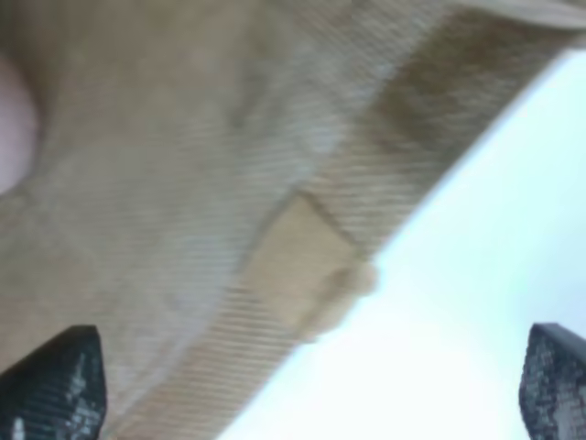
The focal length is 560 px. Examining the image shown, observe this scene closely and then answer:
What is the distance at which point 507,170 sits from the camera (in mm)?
268

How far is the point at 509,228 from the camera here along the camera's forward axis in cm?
26.9

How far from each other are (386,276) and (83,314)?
0.491ft

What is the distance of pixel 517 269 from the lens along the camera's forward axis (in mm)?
270

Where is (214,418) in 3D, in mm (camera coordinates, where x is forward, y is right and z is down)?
(276, -39, 97)

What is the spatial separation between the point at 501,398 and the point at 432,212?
0.315 feet

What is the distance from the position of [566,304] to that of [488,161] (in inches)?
3.08

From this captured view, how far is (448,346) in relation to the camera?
27.1 centimetres

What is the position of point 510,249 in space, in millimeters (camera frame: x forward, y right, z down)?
(270, 103, 14)

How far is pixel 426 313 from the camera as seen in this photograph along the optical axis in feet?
0.89

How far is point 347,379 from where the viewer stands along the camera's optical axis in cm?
27.2

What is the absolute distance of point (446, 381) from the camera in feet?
0.89

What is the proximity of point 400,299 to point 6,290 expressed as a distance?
193 mm

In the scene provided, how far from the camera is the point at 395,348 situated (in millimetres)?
272

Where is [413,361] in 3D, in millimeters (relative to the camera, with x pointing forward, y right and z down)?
(272, 57, 68)

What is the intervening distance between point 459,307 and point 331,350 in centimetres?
6.5

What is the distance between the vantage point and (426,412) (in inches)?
10.73

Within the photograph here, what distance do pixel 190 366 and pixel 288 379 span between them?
0.159ft
